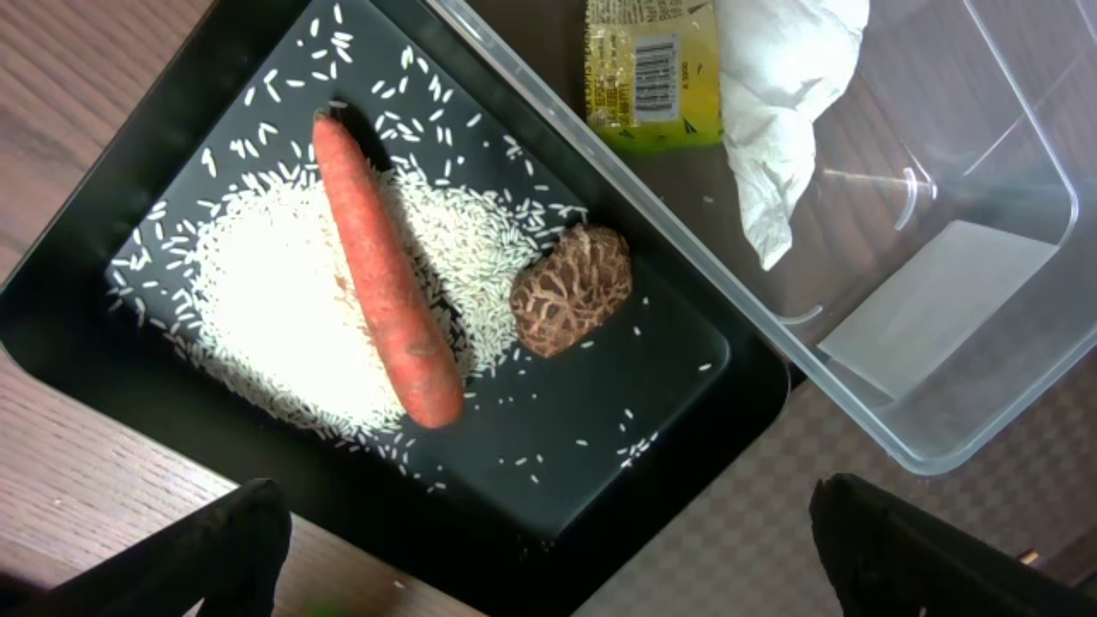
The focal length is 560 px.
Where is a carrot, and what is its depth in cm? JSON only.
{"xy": [386, 276], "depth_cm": 22.1}
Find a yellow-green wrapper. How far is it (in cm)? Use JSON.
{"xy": [650, 71], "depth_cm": 20.9}
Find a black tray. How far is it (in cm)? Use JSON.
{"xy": [686, 367], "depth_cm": 29.0}
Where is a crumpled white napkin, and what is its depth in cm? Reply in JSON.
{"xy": [780, 86], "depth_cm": 22.5}
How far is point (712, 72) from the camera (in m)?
0.214
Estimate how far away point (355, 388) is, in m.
0.259
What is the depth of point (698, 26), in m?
0.205
